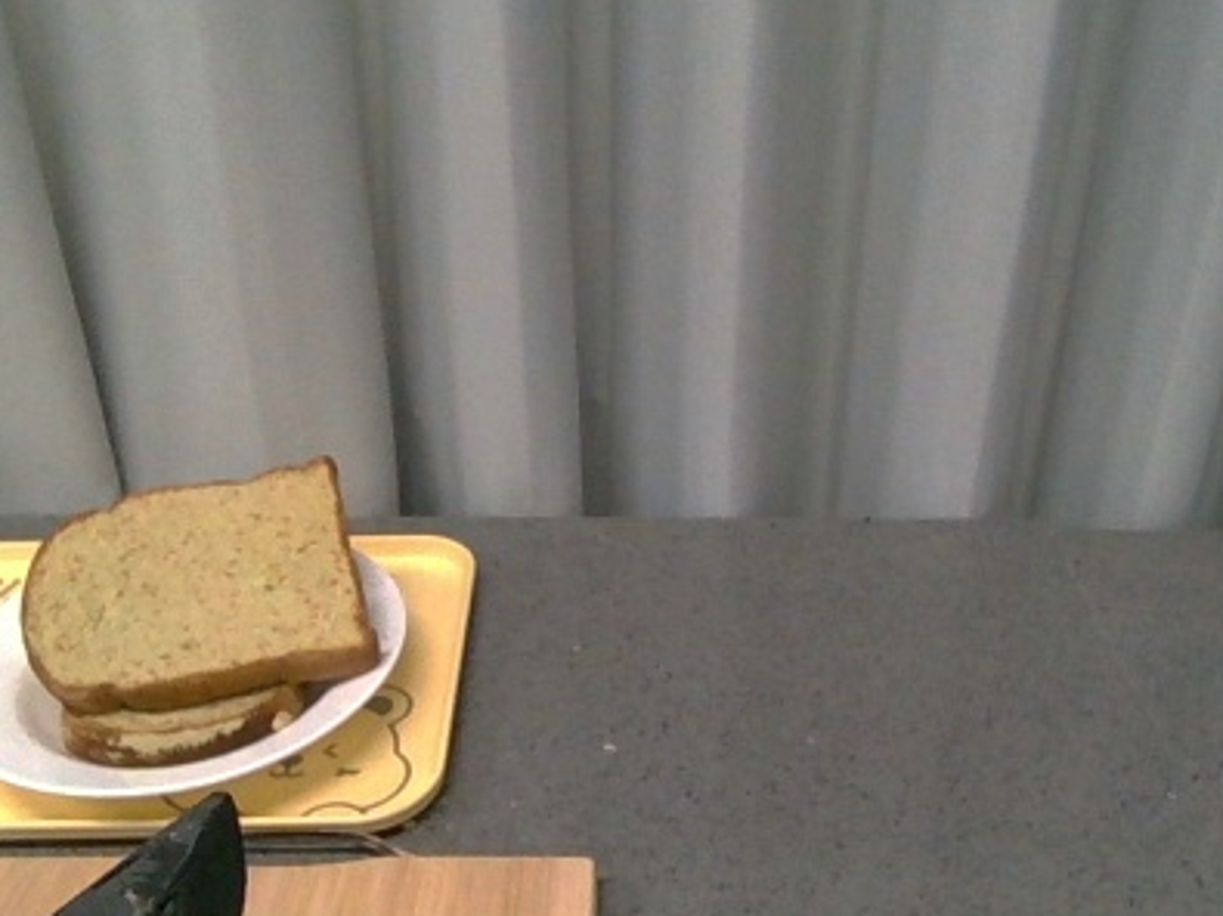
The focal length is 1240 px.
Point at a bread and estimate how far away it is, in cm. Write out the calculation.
Pixel: (184, 595)
Endpoints: (24, 625), (353, 564)
Size in pixels = √((353 - 24)² + (625 - 564)²) = 335 px
Actual size ≈ 13.5 cm
Depth = focal length × actual size / size in pixels = 1240 × 13.5 / 335 = 50.0 cm
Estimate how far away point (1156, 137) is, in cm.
65.2
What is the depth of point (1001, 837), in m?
0.500
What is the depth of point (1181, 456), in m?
0.718
